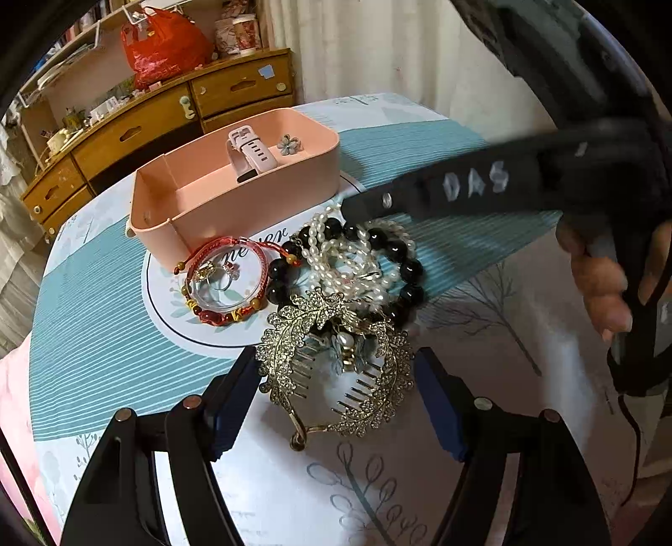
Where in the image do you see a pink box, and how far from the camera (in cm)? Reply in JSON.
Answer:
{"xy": [261, 201], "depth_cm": 16.8}

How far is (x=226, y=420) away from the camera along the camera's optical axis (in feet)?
0.231

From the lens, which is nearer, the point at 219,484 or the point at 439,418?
the point at 439,418

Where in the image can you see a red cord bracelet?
(227,282)

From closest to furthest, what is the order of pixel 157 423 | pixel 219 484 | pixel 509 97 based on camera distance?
1. pixel 157 423
2. pixel 219 484
3. pixel 509 97

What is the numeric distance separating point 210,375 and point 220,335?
26 mm

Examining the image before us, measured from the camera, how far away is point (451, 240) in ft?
0.588

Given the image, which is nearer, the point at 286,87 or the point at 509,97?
the point at 509,97

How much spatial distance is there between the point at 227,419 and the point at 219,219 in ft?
0.430

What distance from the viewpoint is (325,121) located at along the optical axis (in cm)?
29.9

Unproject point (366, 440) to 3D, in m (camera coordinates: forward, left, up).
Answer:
(0.113, -0.016, -0.079)

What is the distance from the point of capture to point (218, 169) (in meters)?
0.242

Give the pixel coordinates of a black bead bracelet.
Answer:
[403,269]

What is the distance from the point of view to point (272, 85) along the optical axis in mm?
666

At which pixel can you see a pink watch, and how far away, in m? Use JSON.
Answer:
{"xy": [247, 153], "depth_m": 0.165}

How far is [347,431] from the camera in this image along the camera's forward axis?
0.109 m

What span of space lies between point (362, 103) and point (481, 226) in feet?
0.970

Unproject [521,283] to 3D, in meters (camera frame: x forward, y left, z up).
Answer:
(0.157, -0.139, 0.001)

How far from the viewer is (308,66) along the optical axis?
56.0 cm

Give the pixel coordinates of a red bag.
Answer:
[164, 46]

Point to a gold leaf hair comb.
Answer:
[336,361]

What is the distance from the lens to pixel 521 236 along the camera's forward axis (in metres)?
0.182

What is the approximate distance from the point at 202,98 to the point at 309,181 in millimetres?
785
